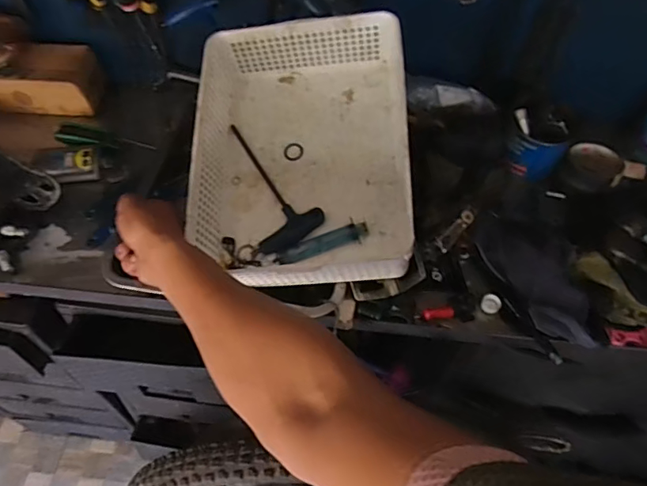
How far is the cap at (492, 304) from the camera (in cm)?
66.2
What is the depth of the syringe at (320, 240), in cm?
58.8
